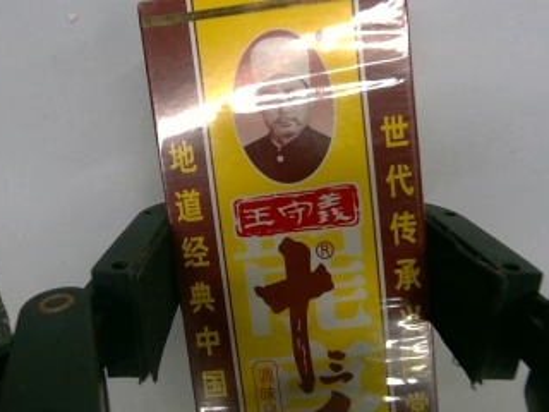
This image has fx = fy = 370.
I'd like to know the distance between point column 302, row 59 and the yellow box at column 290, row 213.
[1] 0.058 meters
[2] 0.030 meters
[2]
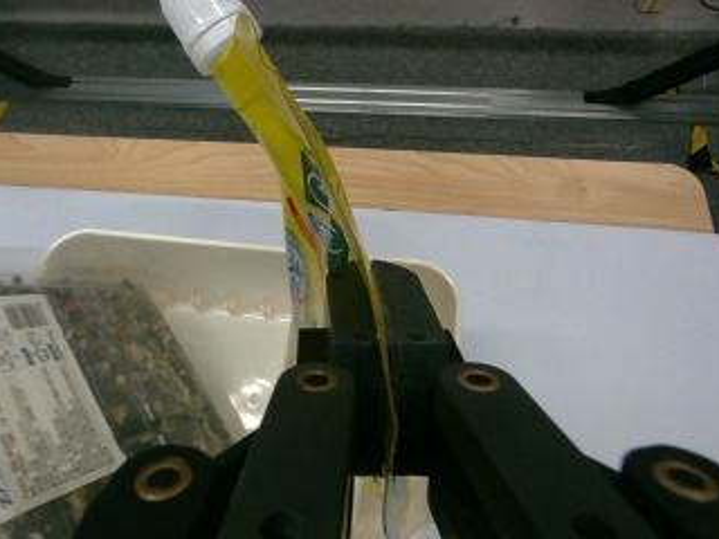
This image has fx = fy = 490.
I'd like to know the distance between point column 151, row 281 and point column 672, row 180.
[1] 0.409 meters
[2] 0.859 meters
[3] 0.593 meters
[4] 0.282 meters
[1]
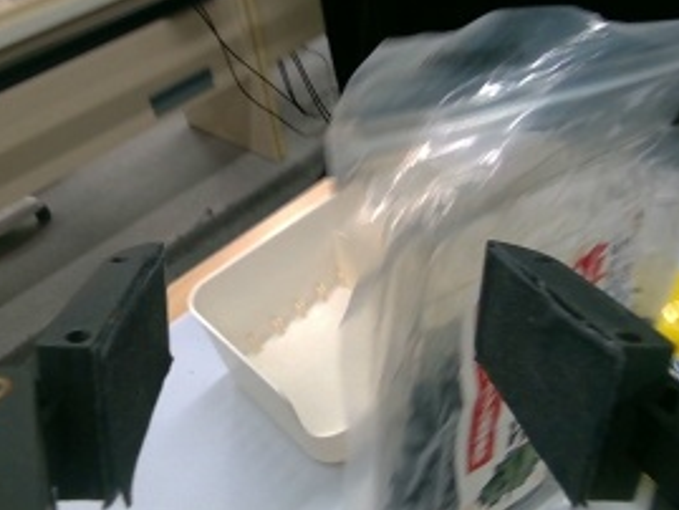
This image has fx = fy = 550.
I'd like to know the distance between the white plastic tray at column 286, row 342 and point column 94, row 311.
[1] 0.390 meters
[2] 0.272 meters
[1]
